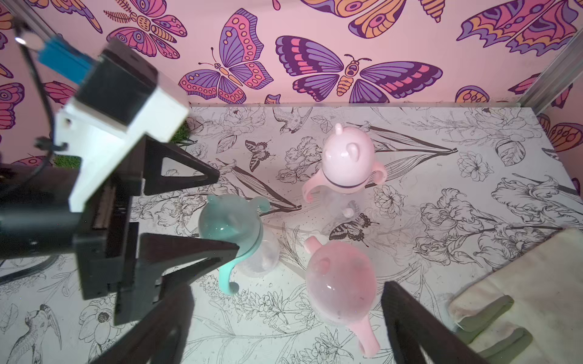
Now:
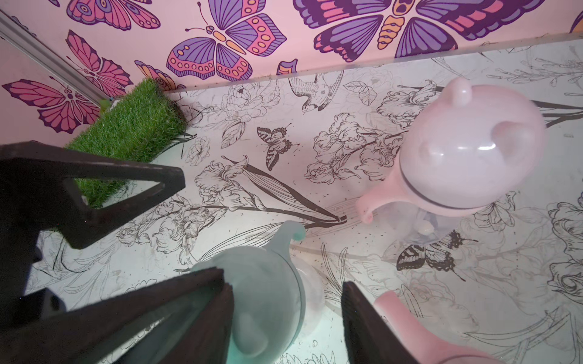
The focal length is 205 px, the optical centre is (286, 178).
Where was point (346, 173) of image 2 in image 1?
[305, 177]
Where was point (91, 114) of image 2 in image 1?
hidden
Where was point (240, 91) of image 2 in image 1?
[235, 112]
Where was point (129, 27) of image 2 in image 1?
[154, 55]
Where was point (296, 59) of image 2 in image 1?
[280, 94]
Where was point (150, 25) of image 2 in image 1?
[172, 56]
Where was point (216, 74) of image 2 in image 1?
[217, 96]
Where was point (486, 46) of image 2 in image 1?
[405, 103]
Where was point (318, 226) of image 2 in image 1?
[281, 211]
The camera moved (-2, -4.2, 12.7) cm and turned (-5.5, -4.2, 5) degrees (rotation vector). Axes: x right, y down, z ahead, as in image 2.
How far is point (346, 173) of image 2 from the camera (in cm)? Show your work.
Match in image 1: (305, 177)
Lens distortion: small
Without the rotation = (305, 177) rotated by (5.5, 4.2, -5) degrees = (319, 155)
Parallax in x = 319 - 346 = -27 px
Pixels from centre = 319 - 286 = 33 px
Depth = (focal length * move right - pixels from centre * move ahead) / parallax = (205 * (-2) - 33 * 12.7) / (-27) = (-410 - 419.1) / (-27) = -829.1 / (-27) = 30.7 cm
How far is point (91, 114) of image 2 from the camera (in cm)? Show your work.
Match in image 1: hidden, so can't triangulate
Depth ~ 61.7 cm
